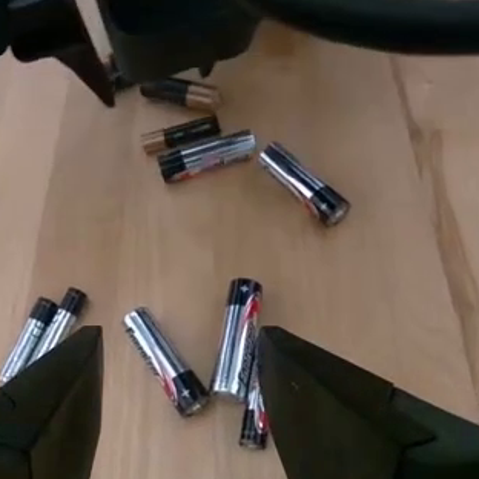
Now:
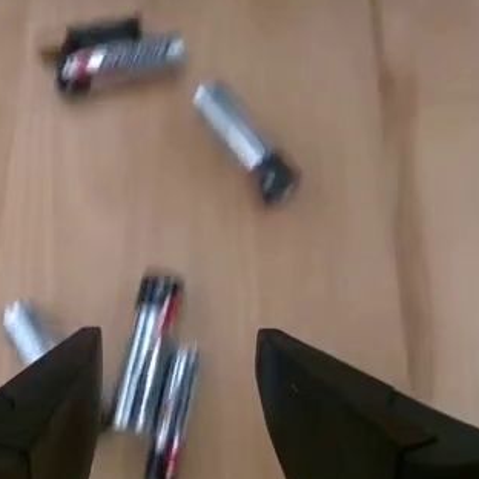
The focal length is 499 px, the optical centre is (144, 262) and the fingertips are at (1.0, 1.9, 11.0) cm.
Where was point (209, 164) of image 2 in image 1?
[277, 207]
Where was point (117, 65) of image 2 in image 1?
[204, 153]
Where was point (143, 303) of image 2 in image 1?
[231, 304]
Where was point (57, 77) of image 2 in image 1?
[158, 164]
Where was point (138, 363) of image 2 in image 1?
[230, 346]
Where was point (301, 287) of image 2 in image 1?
[360, 284]
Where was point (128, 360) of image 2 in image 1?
[222, 344]
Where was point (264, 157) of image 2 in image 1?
[317, 192]
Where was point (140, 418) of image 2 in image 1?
[234, 387]
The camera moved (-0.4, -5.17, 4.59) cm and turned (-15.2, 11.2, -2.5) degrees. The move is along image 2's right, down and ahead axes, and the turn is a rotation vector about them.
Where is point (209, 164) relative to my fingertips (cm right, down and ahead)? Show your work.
Same point in image 1: (277, 207)
Lens distortion: small
With the camera's turn undone = (277, 207) rotated by (15.2, -11.2, 2.5) degrees = (186, 74)
Shift in y = 74 - 164 = -90 px
Pixels from centre = 74 - 262 = -188 px
Depth = (focal length × move down - pixels from centre × move ahead) / shift = (499 × (-5.17) - (-188) × 4.59) / (-90) = (-2579.83 - (-862.92)) / (-90) = -1716.91 / (-90) = 19.1 cm
Right of the camera = (x - centre x) × depth / focal length = (209 - 144) × 19.1 / 499 = 2.5 cm
Down from the camera = (y - centre y) × depth / focal length = (164 - 262) × 19.1 / 499 = -3.8 cm
Offset = (right, down, depth) - fingertips = (2.5, -3.8, 19.1) - (1.0, 1.9, 11.0) = (1.5, -5.7, 8.1) cm
Between the fingers? no
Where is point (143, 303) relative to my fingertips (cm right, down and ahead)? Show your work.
Same point in image 1: (231, 304)
Lens distortion: small
With the camera's turn undone = (231, 304) rotated by (15.2, -11.2, 2.5) degrees = (134, 172)
Shift in y = 172 - 303 = -131 px
Pixels from centre = 172 - 262 = -90 px
Depth = (focal length × move down - pixels from centre × move ahead) / shift = (499 × (-5.17) - (-90) × 4.59) / (-131) = (-2579.83 - (-413.1)) / (-131) = -2166.73 / (-131) = 16.5 cm
Right of the camera = (x - centre x) × depth / focal length = (143 - 144) × 16.5 / 499 = 0.0 cm
Down from the camera = (y - centre y) × depth / focal length = (303 - 262) × 16.5 / 499 = 1.4 cm
Offset = (right, down, depth) - fingertips = (0.0, 1.4, 16.5) - (1.0, 1.9, 11.0) = (-1.0, -0.5, 5.5) cm
Between the fingers? no
